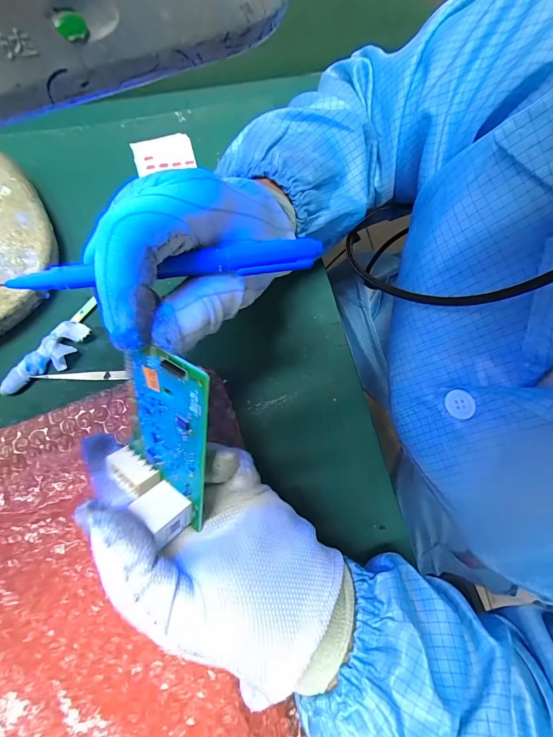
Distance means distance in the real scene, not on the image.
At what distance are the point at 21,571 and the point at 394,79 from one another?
0.425 meters

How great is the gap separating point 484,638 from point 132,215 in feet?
0.914

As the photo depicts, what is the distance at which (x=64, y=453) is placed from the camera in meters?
0.226

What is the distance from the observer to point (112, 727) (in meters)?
0.203

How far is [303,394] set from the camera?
286 mm

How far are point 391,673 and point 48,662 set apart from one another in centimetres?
20.2

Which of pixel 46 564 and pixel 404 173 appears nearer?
pixel 46 564

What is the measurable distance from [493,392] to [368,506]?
12.7 cm

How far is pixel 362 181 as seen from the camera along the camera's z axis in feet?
0.839

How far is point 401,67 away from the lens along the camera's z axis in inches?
9.75

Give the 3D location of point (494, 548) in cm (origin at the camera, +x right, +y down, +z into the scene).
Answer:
(14.1, 11.6, 22.4)

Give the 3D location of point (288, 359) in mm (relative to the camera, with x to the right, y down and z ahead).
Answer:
(10, -8, 292)

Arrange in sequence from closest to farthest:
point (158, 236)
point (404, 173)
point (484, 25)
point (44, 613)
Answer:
point (158, 236) < point (484, 25) < point (44, 613) < point (404, 173)

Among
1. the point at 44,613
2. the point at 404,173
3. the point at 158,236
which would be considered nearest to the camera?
the point at 158,236

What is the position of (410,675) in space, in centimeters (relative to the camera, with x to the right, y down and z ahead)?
(6.6, 15.0, 17.1)

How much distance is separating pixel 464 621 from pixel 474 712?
0.148 ft

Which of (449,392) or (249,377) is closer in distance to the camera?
(449,392)

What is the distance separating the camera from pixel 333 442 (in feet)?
0.908

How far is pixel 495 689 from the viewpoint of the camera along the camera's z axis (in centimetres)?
17.7

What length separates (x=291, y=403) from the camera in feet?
0.932

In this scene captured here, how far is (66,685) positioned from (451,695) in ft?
0.713

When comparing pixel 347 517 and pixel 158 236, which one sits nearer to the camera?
pixel 158 236

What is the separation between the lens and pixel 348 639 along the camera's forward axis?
17.0 cm
